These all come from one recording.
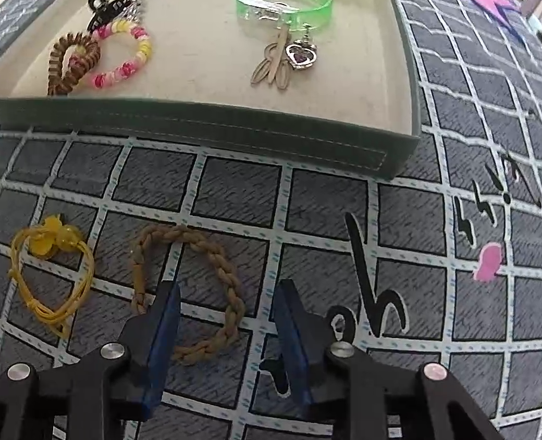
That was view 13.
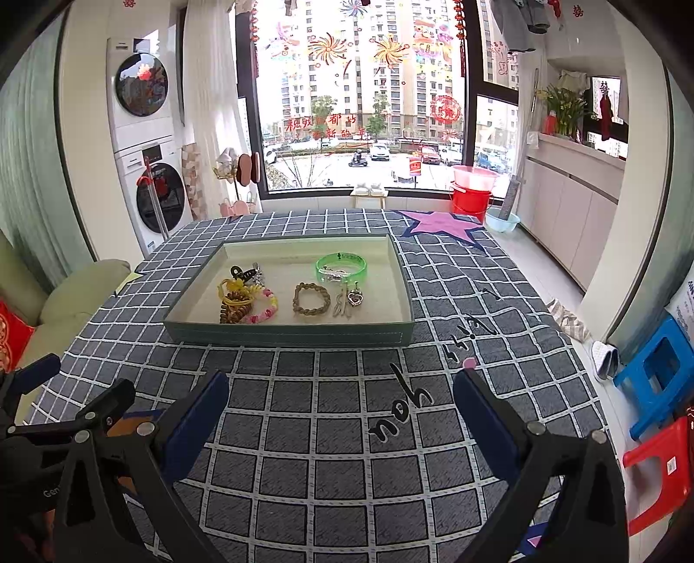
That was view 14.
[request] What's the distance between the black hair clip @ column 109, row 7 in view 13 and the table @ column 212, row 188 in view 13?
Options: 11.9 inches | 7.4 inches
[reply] 7.4 inches
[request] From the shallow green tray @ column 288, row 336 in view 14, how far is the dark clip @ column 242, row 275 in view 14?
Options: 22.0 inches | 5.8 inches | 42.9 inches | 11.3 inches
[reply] 5.8 inches
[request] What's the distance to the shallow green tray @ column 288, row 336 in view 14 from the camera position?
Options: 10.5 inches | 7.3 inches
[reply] 10.5 inches
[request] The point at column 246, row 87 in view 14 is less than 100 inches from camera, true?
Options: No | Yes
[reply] Yes
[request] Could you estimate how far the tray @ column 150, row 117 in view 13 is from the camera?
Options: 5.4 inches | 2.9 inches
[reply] 5.4 inches
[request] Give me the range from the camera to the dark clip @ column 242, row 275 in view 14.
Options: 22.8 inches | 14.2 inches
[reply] 14.2 inches
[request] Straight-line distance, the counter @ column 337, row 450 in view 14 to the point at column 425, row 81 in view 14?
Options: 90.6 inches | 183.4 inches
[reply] 90.6 inches
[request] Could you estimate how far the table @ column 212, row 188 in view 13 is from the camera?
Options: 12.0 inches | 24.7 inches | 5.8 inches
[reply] 5.8 inches
